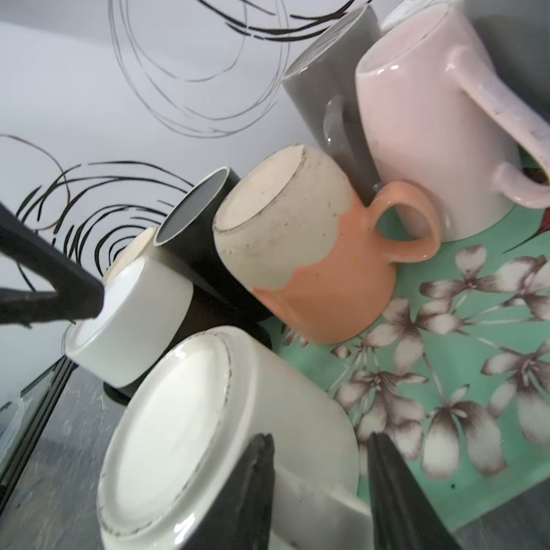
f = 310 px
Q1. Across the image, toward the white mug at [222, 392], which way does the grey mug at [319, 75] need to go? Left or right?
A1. left

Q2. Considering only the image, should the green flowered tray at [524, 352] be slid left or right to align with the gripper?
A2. left

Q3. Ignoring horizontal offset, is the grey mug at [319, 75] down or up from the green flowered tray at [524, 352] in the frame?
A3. up

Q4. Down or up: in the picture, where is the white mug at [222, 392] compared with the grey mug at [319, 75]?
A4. down

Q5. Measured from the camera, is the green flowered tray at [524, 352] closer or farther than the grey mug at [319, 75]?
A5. closer

